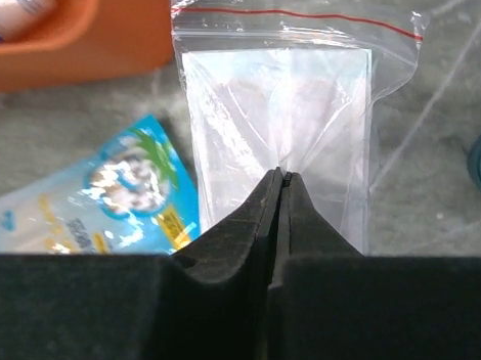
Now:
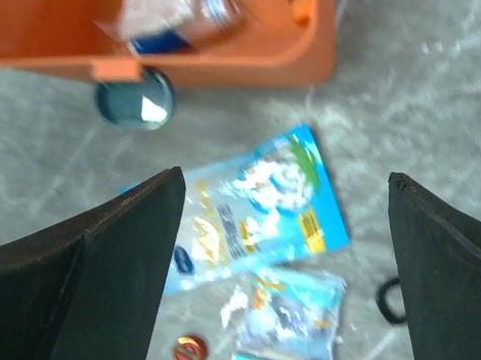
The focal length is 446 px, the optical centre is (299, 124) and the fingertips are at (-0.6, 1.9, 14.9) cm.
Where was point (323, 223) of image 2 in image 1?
[187, 219]
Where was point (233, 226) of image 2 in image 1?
[87, 240]
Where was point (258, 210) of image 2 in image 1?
[112, 217]
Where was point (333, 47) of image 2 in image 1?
[167, 24]
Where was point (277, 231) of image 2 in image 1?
[138, 237]
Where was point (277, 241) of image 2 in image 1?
[140, 248]
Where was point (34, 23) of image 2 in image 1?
out of view
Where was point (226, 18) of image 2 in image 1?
[38, 2]
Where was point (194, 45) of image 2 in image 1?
[7, 37]
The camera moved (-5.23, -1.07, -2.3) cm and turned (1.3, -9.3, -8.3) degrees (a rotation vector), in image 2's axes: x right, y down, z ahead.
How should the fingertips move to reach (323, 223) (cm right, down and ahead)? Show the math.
Match in image 1: (187, 219)
Lens distortion: small
With the camera's turn undone = (187, 219) rotated by (-1.3, 9.3, 8.3) degrees = (248, 215)
Disparity in x = 248 - 323 = -75 px
Pixels from centre = 248 - 299 = -51 px
Depth = (focal length * move right - pixels from centre * move ahead) / disparity = (446 * (-5.23) - (-51) * (-2.3)) / (-75) = (-2332.58 - 117.3) / (-75) = -2449.88 / (-75) = 32.7 cm
Right of the camera = (x - centre x) * depth / focal length = (323 - 299) * 32.7 / 446 = 1.8 cm
Down from the camera = (y - centre y) * depth / focal length = (223 - 124) * 32.7 / 446 = 7.3 cm
Offset = (right, down, depth) - fingertips = (1.8, 7.3, 32.7) - (-0.6, 1.9, 14.9) = (2.4, 5.4, 17.8) cm
Would closing now pinch that exact spot? no
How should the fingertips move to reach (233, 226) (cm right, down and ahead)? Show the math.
Match in image 1: (87, 240)
Lens distortion: small
With the camera's turn undone = (87, 240) rotated by (-1.3, 9.3, 8.3) degrees = (155, 218)
Disparity in x = 155 - 233 = -78 px
Pixels from centre = 155 - 299 = -144 px
Depth = (focal length * move right - pixels from centre * move ahead) / disparity = (446 * (-5.23) - (-144) * (-2.3)) / (-78) = (-2332.58 - 331.2) / (-78) = -2663.78 / (-78) = 34.2 cm
Right of the camera = (x - centre x) * depth / focal length = (233 - 299) * 34.2 / 446 = -5.1 cm
Down from the camera = (y - centre y) * depth / focal length = (226 - 124) * 34.2 / 446 = 7.8 cm
Offset = (right, down, depth) - fingertips = (-5.1, 7.8, 34.2) - (-0.6, 1.9, 14.9) = (-4.5, 5.9, 19.3) cm
Would closing now pinch that exact spot? no
